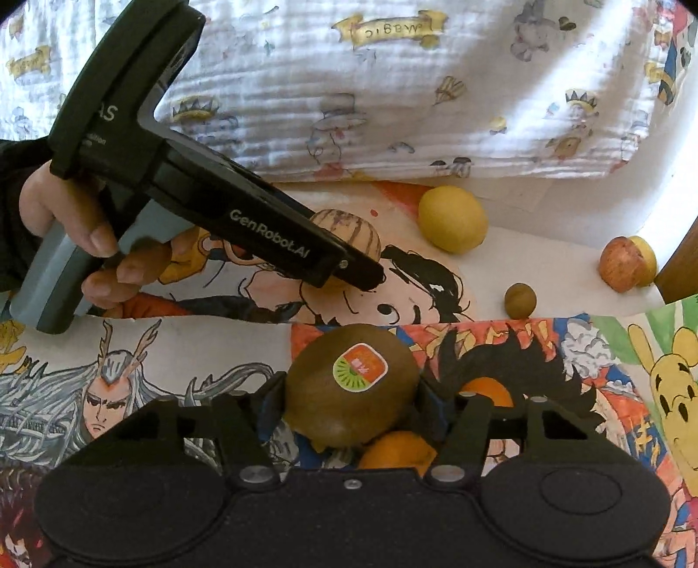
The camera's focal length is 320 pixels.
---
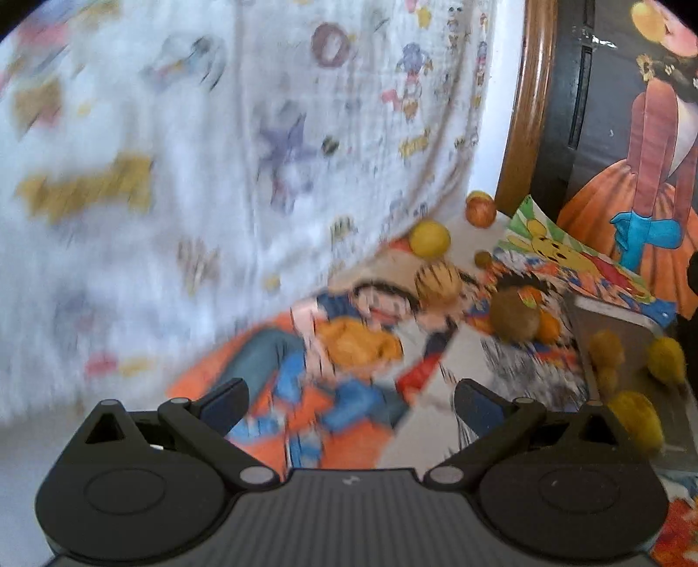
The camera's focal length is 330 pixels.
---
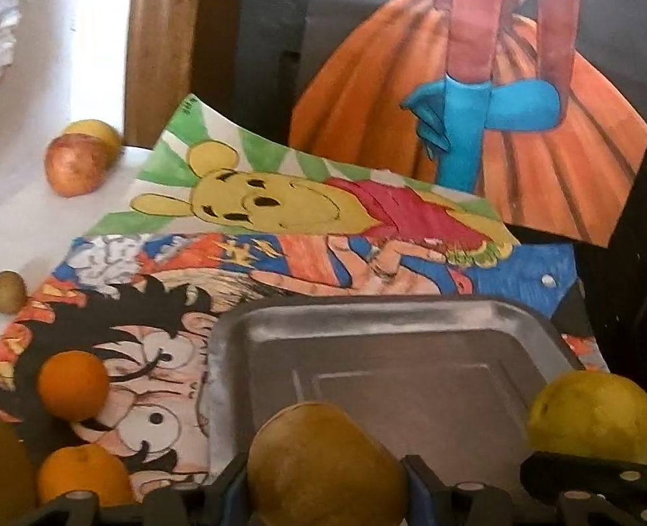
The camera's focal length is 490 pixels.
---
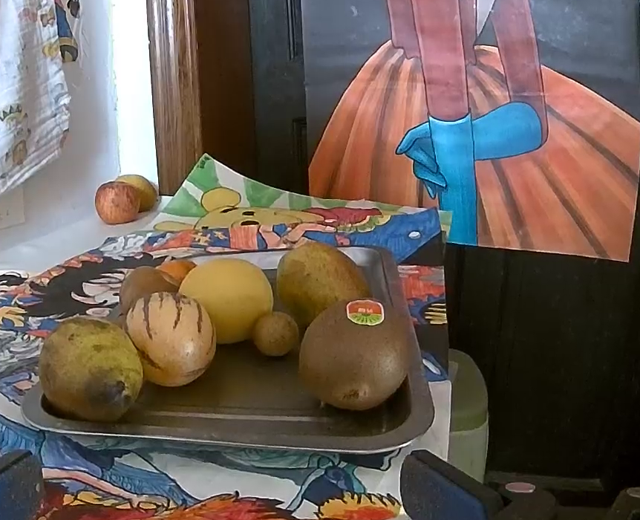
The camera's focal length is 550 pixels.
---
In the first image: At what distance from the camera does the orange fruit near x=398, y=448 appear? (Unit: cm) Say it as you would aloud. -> twelve centimetres
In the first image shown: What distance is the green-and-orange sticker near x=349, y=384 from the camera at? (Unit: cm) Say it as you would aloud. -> eleven centimetres
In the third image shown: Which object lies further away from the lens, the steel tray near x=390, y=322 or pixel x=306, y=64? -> pixel x=306, y=64
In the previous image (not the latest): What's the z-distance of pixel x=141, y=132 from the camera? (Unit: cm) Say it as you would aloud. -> fifty-one centimetres
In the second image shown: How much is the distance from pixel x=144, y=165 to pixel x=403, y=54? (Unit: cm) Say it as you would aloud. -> twenty-four centimetres
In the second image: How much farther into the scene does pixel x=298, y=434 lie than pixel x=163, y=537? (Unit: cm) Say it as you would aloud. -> seventeen centimetres
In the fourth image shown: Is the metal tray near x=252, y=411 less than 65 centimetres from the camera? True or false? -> true
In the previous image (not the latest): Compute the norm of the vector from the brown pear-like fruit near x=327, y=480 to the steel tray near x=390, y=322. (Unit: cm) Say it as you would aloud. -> eighteen centimetres
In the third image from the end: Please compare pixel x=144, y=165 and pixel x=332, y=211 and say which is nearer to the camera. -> pixel x=144, y=165
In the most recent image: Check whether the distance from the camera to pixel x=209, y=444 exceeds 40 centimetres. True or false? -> false
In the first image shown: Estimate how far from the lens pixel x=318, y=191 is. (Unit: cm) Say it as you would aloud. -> twenty-seven centimetres
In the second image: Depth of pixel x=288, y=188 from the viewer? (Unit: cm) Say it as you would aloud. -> twenty centimetres
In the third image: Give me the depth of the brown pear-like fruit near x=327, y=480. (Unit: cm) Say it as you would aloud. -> eleven centimetres
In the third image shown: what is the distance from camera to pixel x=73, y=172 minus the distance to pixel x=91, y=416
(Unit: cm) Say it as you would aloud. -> twenty-one centimetres
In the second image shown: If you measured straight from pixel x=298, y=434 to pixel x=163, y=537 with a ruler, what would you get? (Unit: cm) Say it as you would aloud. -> seventeen centimetres
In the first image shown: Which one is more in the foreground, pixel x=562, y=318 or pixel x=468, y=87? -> pixel x=468, y=87
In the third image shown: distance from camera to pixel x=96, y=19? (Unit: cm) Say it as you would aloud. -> forty-five centimetres
